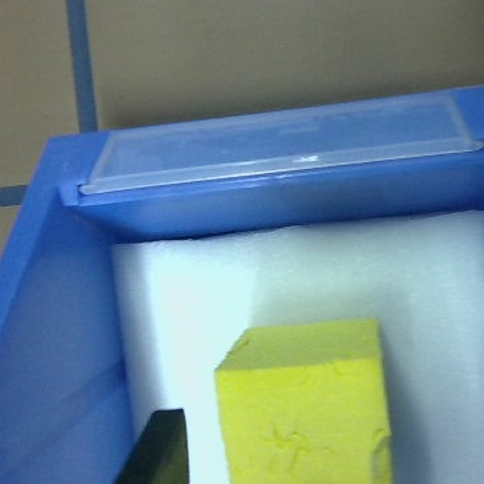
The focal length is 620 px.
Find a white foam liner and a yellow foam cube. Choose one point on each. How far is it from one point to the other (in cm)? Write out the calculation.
White foam liner: at (294, 279), depth ≈ 27.9 cm
Yellow foam cube: at (307, 425), depth ≈ 21.5 cm
Gap in the image plane ≈ 4.3 cm
Depth gap = 27.9 − 21.5 = 6.4 cm
Total distance = √(gap in the image plane² + depth gap²) = √(4.3² + 6.4²) = 7.7 cm
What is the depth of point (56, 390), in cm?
23.1
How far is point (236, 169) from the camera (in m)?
0.241
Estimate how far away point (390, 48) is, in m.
0.301
